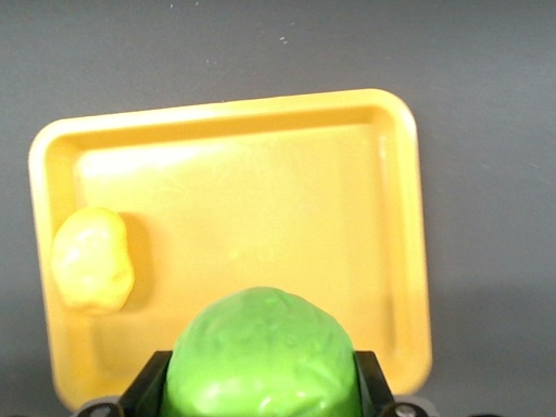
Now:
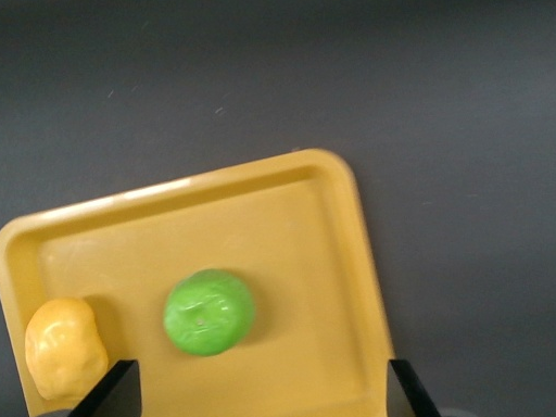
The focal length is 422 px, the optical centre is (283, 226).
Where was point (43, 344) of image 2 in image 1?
[73, 251]
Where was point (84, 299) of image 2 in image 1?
[119, 213]
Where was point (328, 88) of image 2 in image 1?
[401, 30]
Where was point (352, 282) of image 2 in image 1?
[396, 236]
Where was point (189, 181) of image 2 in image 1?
[244, 106]
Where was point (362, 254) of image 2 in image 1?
[412, 207]
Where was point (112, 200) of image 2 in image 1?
[161, 115]
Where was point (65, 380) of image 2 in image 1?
[90, 290]
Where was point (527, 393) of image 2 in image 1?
[555, 378]
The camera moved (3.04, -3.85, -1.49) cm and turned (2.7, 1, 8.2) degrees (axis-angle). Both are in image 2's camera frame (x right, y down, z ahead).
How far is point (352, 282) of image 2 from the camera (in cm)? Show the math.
Same point in image 1: (396, 236)
Lens distortion: small
Without the rotation = (396, 236) rotated by (-2.7, -1, -8.2) degrees = (390, 240)
Disparity in y = 240 − 282 = -42 px
Pixels from centre = 240 − 226 = 14 px
Depth = (focal length × move down − pixels from centre × move ahead) ÷ disparity = (422 × (-3.85) − 14 × (-1.49)) ÷ (-42) = (-1624.7 − (-20.86)) ÷ (-42) = -1603.84 ÷ (-42) = 38.2 cm
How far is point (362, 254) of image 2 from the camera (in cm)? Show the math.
Same point in image 1: (412, 207)
Lens distortion: small
Without the rotation = (412, 207) rotated by (-2.7, -1, -8.2) degrees = (401, 209)
Disparity in y = 209 − 254 = -45 px
Pixels from centre = 209 − 226 = -17 px
Depth = (focal length × move down − pixels from centre × move ahead) ÷ disparity = (422 × (-3.85) − (-17) × (-1.49)) ÷ (-45) = (-1624.7 − 25.33) ÷ (-45) = -1650.03 ÷ (-45) = 36.7 cm
